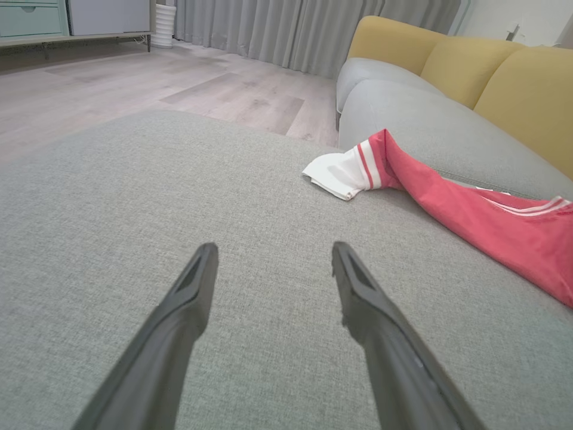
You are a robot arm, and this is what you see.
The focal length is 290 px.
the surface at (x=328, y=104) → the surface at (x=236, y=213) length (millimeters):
2309
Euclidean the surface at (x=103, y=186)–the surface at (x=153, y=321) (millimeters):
226
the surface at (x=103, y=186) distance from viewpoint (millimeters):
248
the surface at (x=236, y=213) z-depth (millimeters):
249
